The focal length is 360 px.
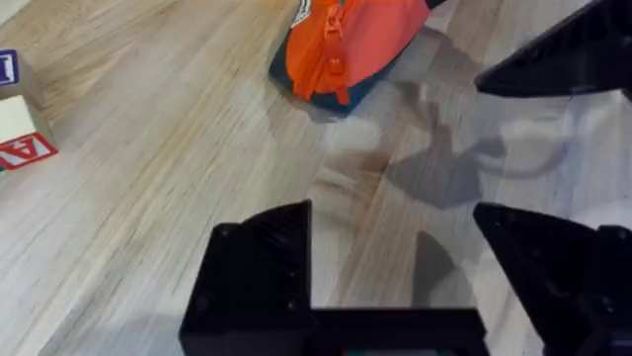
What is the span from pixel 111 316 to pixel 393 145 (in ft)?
0.763

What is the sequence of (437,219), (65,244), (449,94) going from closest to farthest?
1. (65,244)
2. (437,219)
3. (449,94)

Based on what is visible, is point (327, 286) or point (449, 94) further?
point (449, 94)

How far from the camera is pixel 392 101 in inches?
12.45

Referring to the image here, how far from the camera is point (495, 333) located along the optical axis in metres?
0.250

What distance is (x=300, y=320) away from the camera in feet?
0.364

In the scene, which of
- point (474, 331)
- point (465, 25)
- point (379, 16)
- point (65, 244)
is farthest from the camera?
point (465, 25)

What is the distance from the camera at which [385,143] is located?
0.975ft

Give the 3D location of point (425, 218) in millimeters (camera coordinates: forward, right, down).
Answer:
(276, 86, 28)

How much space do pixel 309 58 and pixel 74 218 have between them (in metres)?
0.189

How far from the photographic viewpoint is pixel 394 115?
1.019ft

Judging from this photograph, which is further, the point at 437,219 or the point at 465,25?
the point at 465,25

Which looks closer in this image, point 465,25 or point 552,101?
point 552,101

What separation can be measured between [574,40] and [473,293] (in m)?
0.175

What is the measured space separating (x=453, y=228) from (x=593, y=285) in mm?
135

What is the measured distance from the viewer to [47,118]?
25.7 cm

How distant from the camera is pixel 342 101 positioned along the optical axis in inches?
10.75

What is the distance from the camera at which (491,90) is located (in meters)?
0.177

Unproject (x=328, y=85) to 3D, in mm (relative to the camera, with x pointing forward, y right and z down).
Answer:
(263, 11, -70)

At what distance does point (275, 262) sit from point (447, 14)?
0.346m

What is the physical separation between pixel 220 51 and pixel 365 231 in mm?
192

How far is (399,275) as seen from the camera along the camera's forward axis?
25.4cm

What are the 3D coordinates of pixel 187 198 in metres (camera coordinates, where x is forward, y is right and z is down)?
(0.251, -0.088, 0.012)
